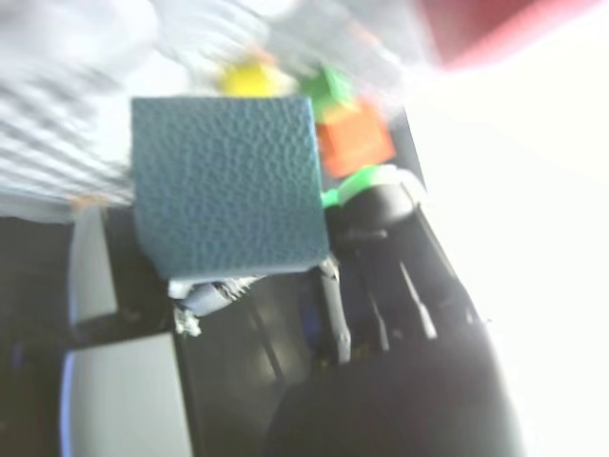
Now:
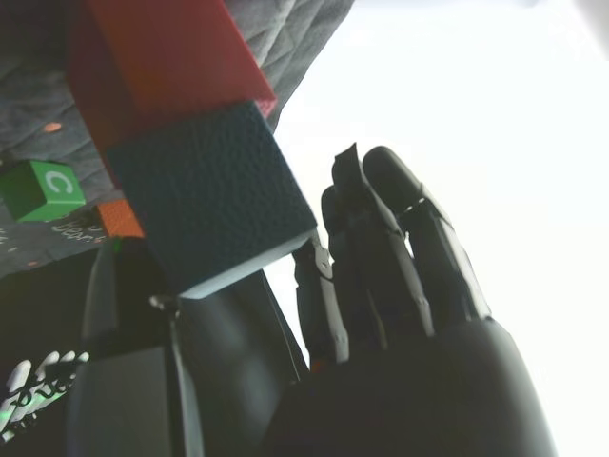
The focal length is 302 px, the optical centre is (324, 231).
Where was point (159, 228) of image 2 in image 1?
moved
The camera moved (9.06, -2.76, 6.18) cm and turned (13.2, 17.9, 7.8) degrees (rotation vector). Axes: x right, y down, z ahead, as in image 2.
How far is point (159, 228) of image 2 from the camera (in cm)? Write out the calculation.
Match in image 1: it moved, so can't triangulate
Estimated depth ~ 10.4 cm
